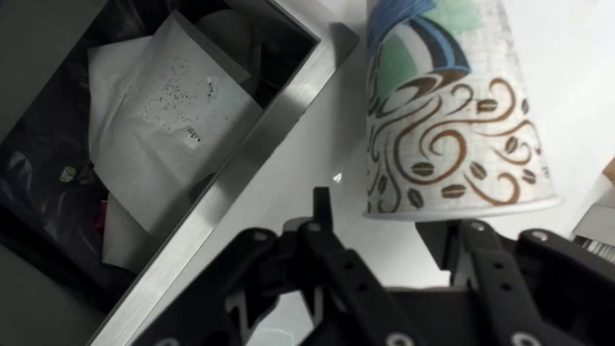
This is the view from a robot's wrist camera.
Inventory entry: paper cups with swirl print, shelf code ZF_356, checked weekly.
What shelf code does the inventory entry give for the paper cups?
The shelf code for the paper cups is ZF_356.
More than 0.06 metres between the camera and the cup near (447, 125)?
Yes.
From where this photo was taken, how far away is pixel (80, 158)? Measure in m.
0.411 metres.
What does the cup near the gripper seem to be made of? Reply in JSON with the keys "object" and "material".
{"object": "cup", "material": "paper"}
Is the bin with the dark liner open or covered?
Open at the top
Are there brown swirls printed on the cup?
Yes, brown swirls
